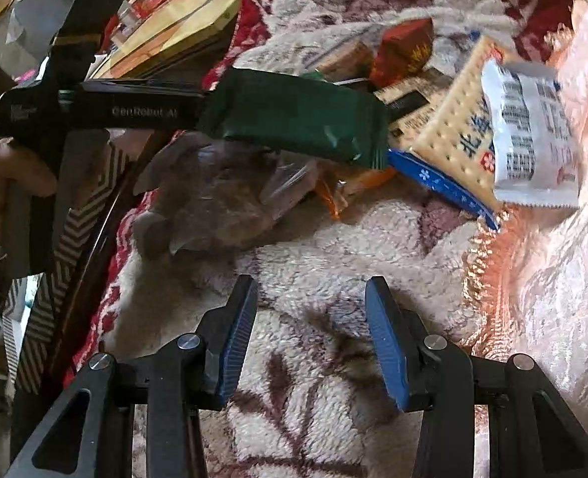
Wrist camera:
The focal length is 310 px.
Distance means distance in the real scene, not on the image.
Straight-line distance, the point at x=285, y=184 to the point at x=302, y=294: 57 millimetres.
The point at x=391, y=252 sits 149 millimetres from the camera.
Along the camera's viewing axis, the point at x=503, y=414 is 57 millimetres out.
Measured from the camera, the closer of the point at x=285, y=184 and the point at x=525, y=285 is the point at x=525, y=285.
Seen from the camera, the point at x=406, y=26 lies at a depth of 148 millimetres.
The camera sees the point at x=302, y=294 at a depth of 143 millimetres.
